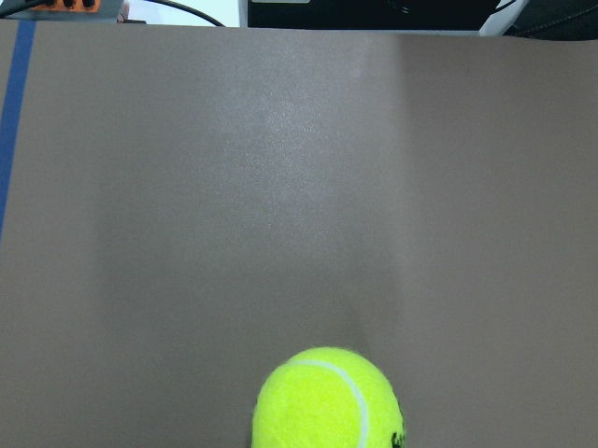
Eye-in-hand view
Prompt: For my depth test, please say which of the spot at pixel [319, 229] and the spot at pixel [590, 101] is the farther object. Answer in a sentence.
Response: Of the two, the spot at pixel [319, 229] and the spot at pixel [590, 101], the farther is the spot at pixel [590, 101].

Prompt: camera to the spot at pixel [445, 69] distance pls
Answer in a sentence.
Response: As far as I can tell, the spot at pixel [445, 69] is 0.289 metres from the camera.

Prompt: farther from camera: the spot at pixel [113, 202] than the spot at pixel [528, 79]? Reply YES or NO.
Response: NO.

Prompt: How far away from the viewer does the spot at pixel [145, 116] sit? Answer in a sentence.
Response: The spot at pixel [145, 116] appears at a camera distance of 0.259 metres.

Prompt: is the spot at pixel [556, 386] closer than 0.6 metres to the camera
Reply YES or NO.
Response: YES.

